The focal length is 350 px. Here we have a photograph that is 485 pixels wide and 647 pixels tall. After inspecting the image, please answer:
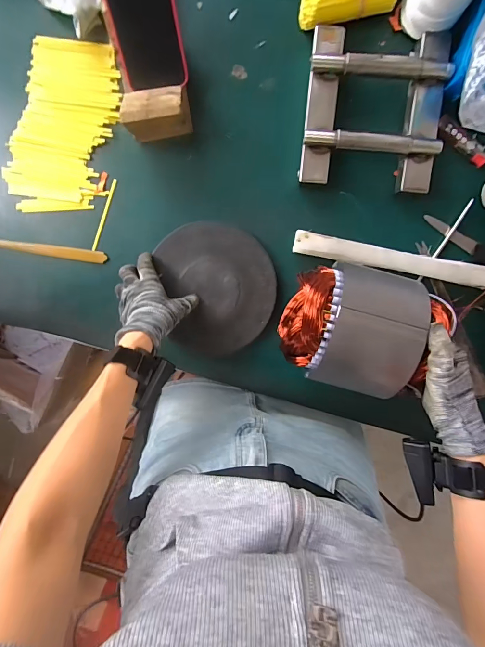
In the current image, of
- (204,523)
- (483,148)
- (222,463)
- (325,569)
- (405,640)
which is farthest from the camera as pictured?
(483,148)

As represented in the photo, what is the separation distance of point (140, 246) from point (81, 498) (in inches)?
14.05

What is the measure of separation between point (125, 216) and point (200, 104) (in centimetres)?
19.3

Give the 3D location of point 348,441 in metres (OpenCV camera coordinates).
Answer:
(0.169, 0.187, 0.554)

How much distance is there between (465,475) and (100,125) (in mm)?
631

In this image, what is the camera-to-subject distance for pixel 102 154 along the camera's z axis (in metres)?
0.511

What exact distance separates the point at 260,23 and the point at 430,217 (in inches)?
14.02

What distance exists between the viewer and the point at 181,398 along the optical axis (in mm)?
608

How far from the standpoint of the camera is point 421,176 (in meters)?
0.472

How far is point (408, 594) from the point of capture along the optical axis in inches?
8.20

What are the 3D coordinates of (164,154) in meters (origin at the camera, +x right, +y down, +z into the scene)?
(-0.114, -0.248, 0.511)

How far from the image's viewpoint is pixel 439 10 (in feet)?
1.386

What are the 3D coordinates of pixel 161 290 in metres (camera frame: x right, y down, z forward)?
(-0.110, -0.045, 0.473)

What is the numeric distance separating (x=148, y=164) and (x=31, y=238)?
211 millimetres

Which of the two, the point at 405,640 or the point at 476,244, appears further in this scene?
the point at 476,244

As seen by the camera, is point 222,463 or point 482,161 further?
point 482,161

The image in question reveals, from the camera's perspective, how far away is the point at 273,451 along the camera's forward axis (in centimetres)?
41.2

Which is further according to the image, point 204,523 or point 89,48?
point 89,48

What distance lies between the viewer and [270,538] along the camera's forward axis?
0.915 ft

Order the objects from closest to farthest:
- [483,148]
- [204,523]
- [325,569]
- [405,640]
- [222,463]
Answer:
[405,640] → [325,569] → [204,523] → [222,463] → [483,148]

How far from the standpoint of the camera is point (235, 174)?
50.8cm

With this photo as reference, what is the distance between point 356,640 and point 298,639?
32 mm

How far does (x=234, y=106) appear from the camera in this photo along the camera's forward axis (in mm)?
494
